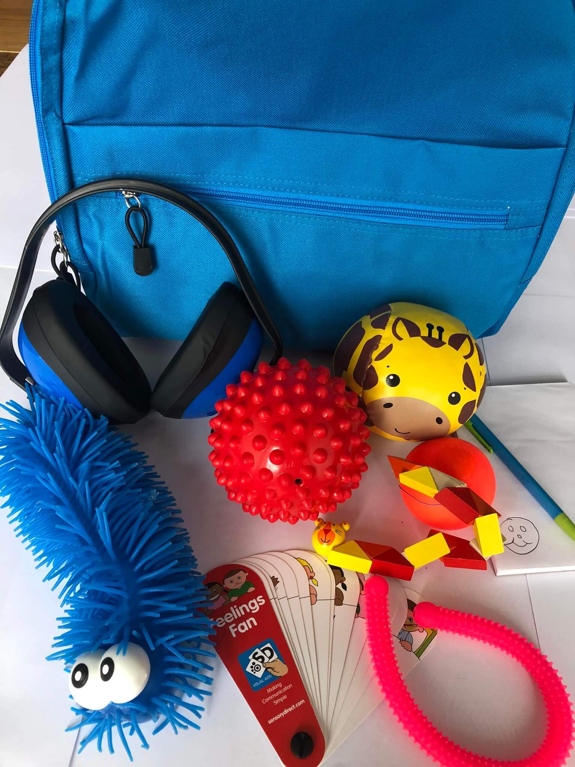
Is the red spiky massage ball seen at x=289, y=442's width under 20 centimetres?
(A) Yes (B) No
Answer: A
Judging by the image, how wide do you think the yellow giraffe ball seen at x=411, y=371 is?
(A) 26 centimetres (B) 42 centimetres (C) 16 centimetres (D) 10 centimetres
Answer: D
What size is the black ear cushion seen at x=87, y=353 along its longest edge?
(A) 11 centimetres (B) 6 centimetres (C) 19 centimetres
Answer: A
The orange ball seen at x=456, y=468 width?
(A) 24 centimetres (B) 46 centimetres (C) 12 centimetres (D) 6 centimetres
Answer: D
